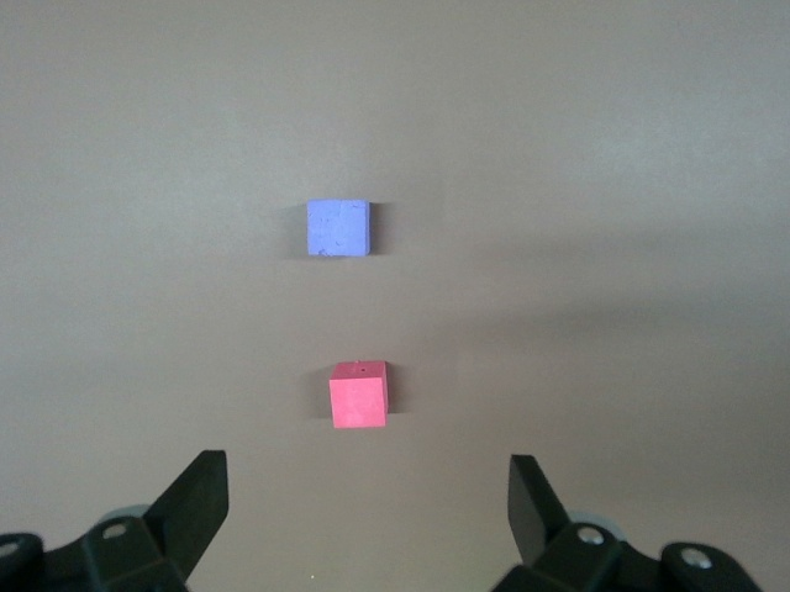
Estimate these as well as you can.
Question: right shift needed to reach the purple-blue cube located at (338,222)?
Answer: No.

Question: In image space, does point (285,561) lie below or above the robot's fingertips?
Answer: Below.

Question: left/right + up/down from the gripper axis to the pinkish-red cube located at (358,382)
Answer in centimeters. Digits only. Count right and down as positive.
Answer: [-3.6, 6.2]

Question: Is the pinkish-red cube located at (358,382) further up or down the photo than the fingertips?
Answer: Up.

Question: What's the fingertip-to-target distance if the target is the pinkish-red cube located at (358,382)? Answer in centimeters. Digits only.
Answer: 37.5

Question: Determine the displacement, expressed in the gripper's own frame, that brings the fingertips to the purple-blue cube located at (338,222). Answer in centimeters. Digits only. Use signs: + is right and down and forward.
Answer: [-5.3, -11.5, 35.1]

